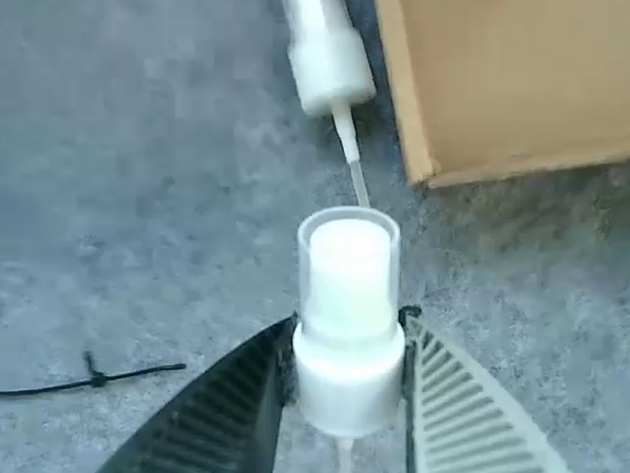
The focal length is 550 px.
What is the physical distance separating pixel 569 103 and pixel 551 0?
3.0 centimetres

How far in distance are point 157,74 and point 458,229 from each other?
0.11 m

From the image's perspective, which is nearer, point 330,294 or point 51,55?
point 330,294

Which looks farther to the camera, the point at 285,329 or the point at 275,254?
the point at 275,254

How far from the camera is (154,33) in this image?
0.18m

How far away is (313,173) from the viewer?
0.18m

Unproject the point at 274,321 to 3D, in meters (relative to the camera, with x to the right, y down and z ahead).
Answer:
(-0.014, 0.029, 0.191)

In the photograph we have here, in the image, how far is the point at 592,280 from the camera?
0.564 feet

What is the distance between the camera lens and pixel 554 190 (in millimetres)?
170

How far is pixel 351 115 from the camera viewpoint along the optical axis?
0.17 metres

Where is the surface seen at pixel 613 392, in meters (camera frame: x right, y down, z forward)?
(0.097, 0.050, 0.176)

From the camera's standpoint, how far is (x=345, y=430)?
0.12 m

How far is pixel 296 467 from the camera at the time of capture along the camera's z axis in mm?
197

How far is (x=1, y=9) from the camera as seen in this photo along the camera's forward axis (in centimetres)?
19.0

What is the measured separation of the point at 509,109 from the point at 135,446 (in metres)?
0.14

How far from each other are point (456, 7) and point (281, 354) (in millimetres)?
114

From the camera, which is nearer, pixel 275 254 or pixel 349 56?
pixel 349 56

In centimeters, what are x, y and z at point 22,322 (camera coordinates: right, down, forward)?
(-10.8, 3.2, 20.8)

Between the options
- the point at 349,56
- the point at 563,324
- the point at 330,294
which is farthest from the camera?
the point at 563,324

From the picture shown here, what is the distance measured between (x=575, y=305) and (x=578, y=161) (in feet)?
0.21

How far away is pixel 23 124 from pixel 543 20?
6.77 inches

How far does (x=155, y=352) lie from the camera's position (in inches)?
7.88

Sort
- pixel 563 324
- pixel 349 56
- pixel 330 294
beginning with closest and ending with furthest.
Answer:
pixel 330 294
pixel 349 56
pixel 563 324
